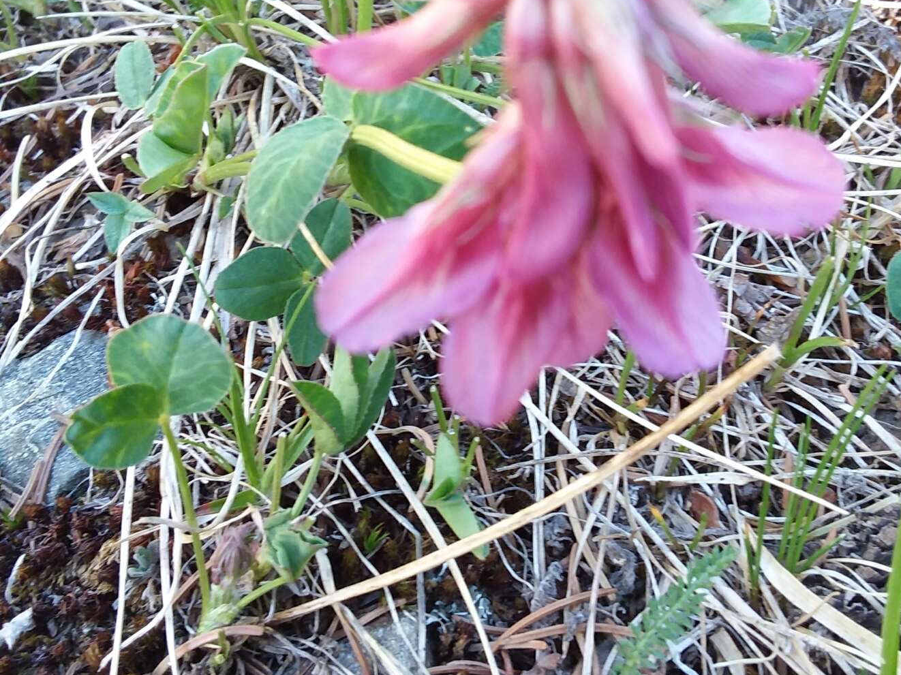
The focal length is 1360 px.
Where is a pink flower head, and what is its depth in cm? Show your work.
Position in the image: (576, 174)
Edge pixels: (371, 350), (703, 19)
Apparent span = √((703 - 371)² + (350 - 19)²) = 469 px
True span ≈ 3.4 cm
Distance from the camera = focal length × true span / apparent span = 1360 × 3.4 / 469 = 9.9 cm
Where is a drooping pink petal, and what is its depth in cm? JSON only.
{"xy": [544, 148], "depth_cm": 9.4}
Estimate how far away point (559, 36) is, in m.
0.093
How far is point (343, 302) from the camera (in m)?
0.103
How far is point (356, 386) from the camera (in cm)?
14.1
